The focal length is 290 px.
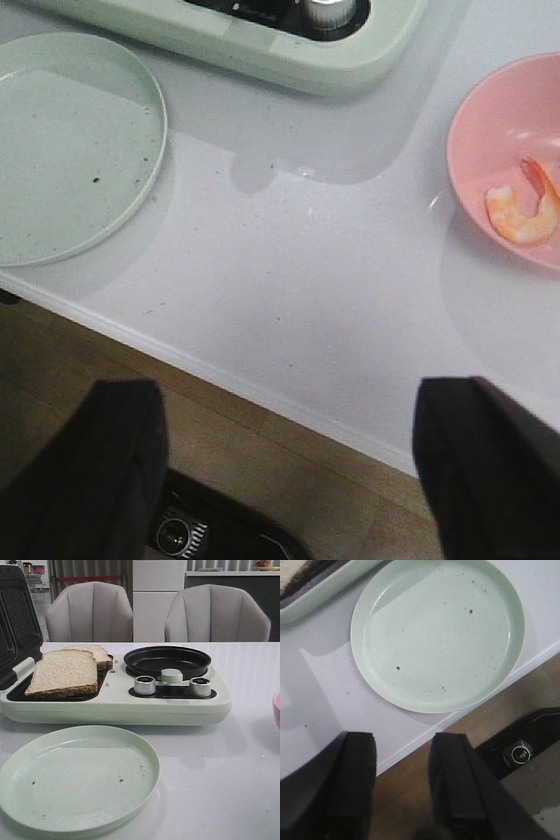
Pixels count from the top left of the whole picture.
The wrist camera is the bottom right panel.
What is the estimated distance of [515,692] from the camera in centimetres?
105.3

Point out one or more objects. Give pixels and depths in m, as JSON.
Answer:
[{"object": "bread", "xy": [289, 569], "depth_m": 0.282}, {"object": "green plate", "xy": [438, 632], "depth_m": 0.319}]

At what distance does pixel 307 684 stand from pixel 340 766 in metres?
0.27

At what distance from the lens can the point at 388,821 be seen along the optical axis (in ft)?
3.54

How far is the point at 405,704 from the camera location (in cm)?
30.5

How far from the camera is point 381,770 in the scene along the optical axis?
1.057 ft

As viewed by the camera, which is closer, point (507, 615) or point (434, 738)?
point (434, 738)

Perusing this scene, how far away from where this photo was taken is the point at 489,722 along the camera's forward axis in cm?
105.5

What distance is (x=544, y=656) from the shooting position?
0.31m

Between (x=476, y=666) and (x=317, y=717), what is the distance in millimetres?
192

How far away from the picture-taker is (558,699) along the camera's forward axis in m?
1.03

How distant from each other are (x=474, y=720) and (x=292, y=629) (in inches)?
32.14

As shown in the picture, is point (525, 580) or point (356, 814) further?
point (525, 580)

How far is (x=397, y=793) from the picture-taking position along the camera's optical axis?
42.60 inches

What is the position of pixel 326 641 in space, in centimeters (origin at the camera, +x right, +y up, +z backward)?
(-11.4, 7.1, -34.1)

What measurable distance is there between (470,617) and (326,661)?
0.579ft

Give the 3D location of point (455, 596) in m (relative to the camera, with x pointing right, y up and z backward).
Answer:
(0.040, 0.116, -0.320)

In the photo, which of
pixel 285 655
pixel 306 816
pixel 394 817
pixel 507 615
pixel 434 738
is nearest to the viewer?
pixel 306 816
